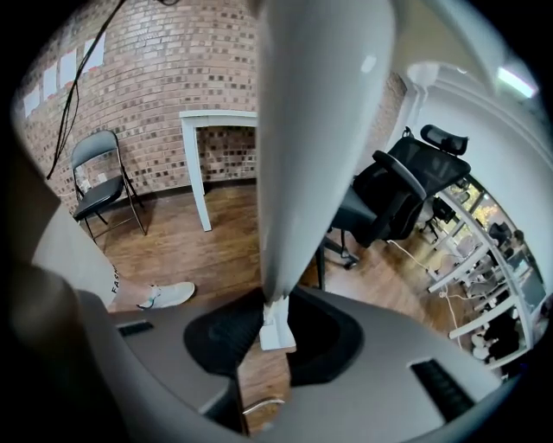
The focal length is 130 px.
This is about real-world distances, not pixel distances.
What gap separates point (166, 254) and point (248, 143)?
1.19 metres

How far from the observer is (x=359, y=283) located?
2.494 ft

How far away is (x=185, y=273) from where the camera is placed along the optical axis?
0.64 m

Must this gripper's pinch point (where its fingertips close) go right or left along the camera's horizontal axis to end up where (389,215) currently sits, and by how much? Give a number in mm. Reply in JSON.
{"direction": "right", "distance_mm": 356}

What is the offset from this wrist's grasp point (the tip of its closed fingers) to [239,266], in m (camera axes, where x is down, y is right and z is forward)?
(0.229, -0.211, 0.644)

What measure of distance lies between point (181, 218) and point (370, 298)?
5.039 feet

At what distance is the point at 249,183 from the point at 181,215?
2.667ft

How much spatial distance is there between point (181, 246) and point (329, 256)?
1.05 meters

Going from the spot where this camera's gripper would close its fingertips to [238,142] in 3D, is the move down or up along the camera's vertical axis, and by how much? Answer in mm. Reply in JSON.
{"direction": "up", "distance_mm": 802}

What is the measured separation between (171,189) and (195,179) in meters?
0.77

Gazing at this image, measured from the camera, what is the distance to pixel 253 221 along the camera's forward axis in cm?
106.1

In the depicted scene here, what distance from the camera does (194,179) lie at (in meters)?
0.63

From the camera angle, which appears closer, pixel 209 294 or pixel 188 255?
pixel 209 294

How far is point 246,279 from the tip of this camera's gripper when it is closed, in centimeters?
67.5

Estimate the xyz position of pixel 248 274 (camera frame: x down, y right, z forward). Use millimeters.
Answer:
(322, -159, 719)

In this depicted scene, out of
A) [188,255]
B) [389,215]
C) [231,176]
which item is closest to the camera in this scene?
[389,215]

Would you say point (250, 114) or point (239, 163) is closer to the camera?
point (250, 114)

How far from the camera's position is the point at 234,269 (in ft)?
2.39

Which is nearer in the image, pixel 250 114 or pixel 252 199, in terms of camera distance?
pixel 250 114

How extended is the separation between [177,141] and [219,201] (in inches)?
26.34

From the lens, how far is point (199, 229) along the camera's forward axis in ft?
2.94

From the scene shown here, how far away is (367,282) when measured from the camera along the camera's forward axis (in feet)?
2.52

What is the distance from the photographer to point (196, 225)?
0.92m

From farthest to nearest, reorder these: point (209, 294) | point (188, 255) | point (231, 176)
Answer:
point (231, 176), point (188, 255), point (209, 294)

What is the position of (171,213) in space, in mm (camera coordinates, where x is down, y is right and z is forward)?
(-57, -915, 963)

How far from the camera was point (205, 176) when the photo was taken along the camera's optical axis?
1204 millimetres

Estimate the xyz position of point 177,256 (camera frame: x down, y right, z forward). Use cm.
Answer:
(23.7, -63.1, 70.5)
